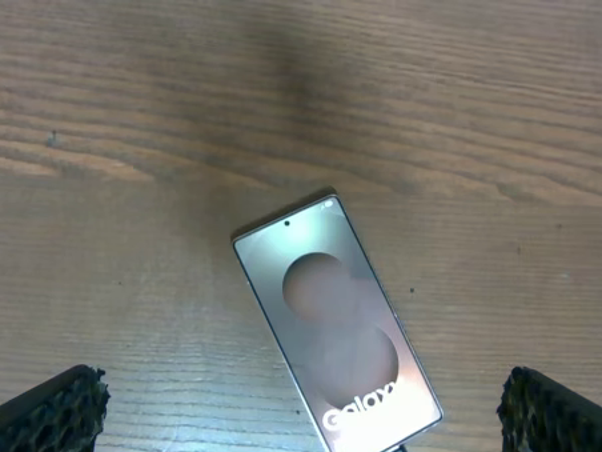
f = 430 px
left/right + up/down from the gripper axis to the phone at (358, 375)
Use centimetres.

right by 3.3; down by 12.3

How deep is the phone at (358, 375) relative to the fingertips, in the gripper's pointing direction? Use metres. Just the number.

0.136

